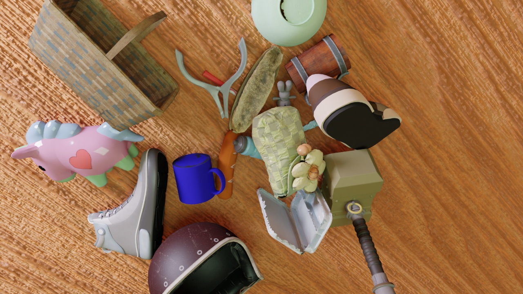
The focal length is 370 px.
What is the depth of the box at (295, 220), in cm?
77.8
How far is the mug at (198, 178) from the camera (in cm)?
79.2
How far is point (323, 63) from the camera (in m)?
0.71
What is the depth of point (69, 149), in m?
0.67
